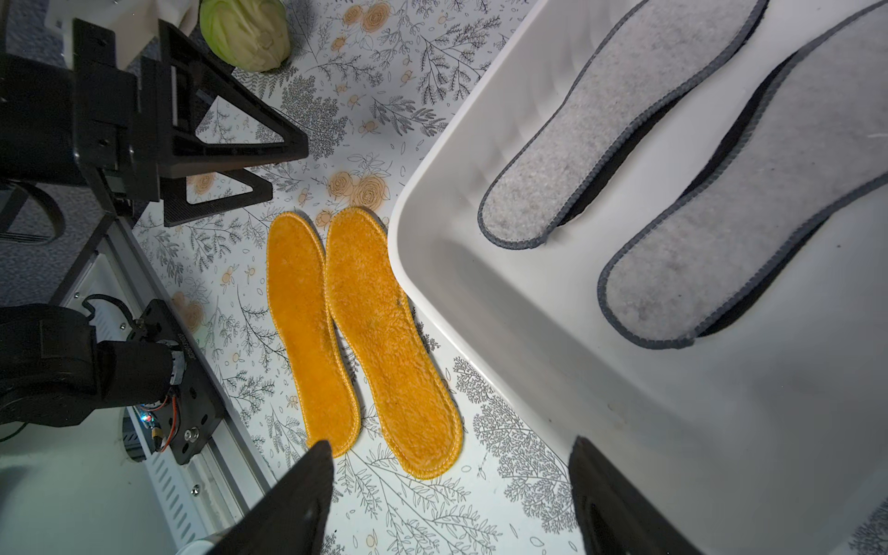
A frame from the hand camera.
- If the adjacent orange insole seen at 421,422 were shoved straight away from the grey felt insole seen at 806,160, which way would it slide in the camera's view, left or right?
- Left.
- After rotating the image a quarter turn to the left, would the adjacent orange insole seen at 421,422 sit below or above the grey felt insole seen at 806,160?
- Below.
